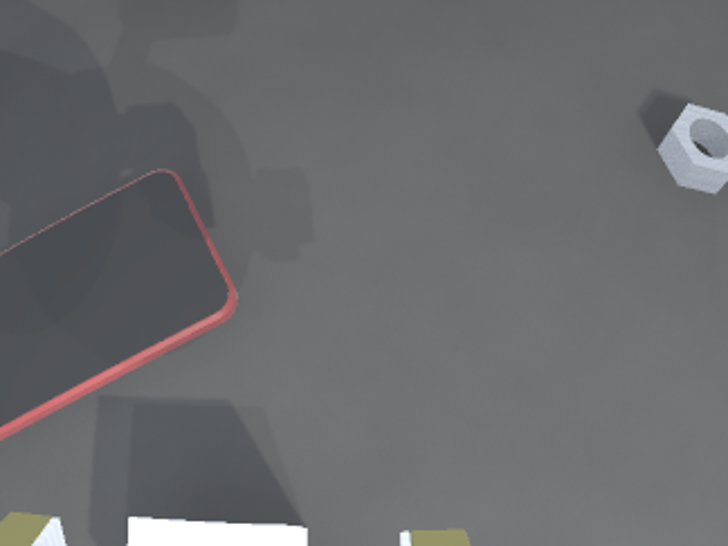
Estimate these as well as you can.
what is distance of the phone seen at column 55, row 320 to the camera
It's about 0.224 m away.
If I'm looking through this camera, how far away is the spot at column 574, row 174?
The camera is 0.258 m from the spot at column 574, row 174.
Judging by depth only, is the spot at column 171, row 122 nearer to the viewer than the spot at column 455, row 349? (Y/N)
N.
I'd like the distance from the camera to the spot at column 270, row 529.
0.162 m from the camera.
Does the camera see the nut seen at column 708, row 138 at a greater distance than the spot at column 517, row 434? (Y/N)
Y.
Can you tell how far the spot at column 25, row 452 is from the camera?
The depth is 0.213 m.
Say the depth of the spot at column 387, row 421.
Estimated at 0.219 m.
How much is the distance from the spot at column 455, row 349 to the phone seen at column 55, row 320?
Roughly 0.146 m.
